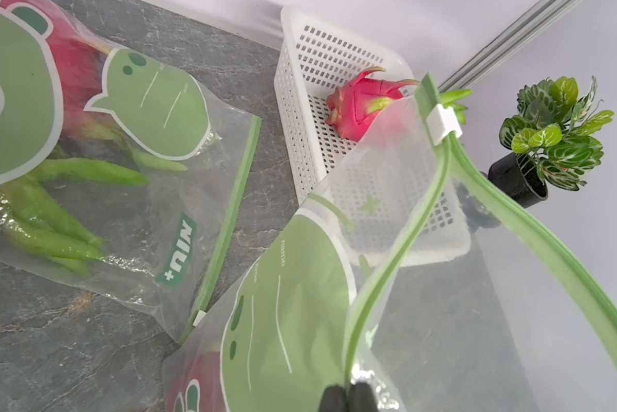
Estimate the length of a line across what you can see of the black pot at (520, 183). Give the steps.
Actual size ≈ 8.5 cm
Edges: (503, 157), (530, 205)
Apparent size = √((530 - 503)² + (205 - 157)²) = 55 px
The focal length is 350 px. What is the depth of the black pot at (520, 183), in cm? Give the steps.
Distance from the camera = focal length · actual size / apparent size = 350 · 8.5 / 55 = 54.1 cm
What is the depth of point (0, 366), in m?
0.255
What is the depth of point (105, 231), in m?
0.275
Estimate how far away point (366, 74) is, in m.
0.558
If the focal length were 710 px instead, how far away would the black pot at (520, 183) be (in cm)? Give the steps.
Distance from the camera = focal length · actual size / apparent size = 710 · 8.5 / 55 = 109.7 cm
